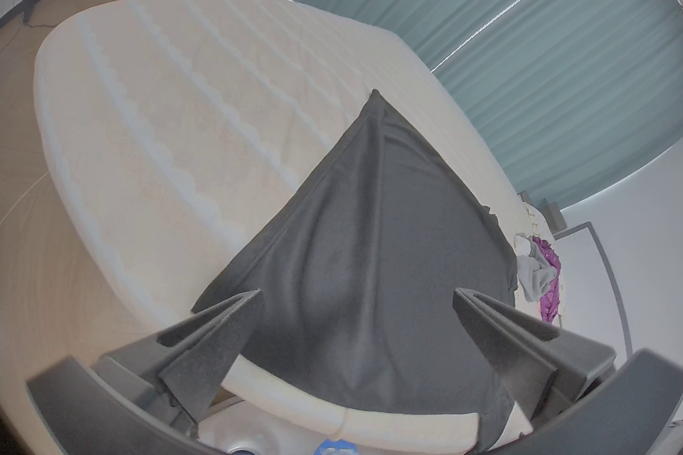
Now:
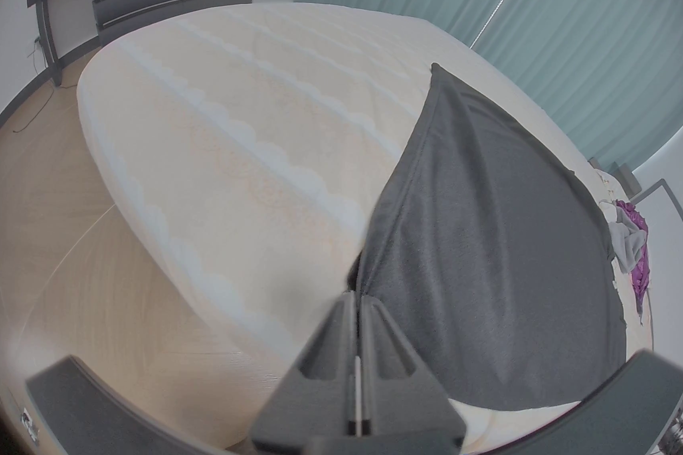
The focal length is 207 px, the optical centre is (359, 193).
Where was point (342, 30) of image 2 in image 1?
[294, 40]
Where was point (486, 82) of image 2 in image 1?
[428, 110]
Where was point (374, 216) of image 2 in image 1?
[254, 242]
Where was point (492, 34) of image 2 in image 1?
[456, 63]
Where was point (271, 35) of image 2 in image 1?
[218, 40]
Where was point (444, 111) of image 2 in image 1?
[359, 144]
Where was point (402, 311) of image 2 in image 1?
[261, 318]
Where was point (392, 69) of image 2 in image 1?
[326, 92]
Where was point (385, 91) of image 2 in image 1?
[306, 119]
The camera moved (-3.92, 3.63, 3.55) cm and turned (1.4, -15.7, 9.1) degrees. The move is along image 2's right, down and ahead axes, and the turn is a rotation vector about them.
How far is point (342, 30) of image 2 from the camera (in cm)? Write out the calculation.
Match in image 1: (294, 40)
Lens distortion: too large to triangulate
Estimated depth ≈ 30.9 cm
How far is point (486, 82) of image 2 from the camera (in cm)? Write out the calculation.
Match in image 1: (428, 110)
Lens distortion: too large to triangulate
Estimated depth ≈ 49.8 cm
